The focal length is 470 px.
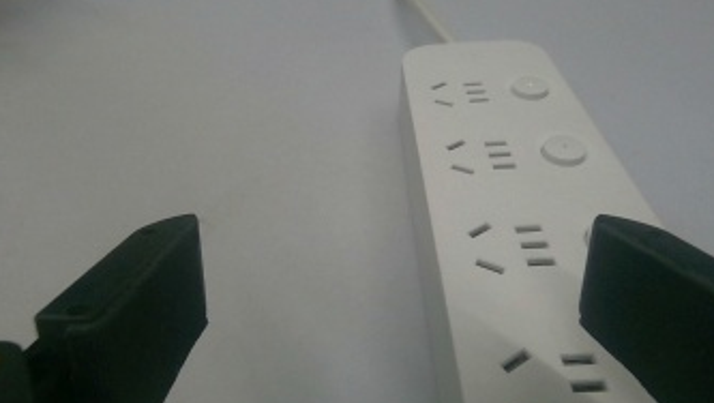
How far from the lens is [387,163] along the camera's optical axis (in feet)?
0.69

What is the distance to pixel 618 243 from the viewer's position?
0.273 feet

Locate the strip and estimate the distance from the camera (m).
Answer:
[519, 262], 0.129 m

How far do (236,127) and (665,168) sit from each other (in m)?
0.20

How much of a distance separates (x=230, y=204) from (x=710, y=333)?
0.546 feet

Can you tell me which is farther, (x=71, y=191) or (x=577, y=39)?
(x=577, y=39)

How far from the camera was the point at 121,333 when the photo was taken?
0.06 metres

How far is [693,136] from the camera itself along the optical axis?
0.22 meters

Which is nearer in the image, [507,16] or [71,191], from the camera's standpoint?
[71,191]

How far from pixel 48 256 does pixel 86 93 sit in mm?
129

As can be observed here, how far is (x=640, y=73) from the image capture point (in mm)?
260

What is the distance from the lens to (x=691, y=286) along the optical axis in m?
0.07

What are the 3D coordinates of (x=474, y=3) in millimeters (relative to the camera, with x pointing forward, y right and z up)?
(332, 83, 140)

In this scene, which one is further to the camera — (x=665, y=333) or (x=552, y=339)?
(x=552, y=339)

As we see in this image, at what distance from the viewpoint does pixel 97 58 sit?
0.30 meters

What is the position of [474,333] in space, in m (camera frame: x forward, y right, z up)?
(0.114, 0.029, -0.032)

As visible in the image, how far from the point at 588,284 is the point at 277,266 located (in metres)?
0.11

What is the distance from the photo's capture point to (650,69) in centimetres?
26.3
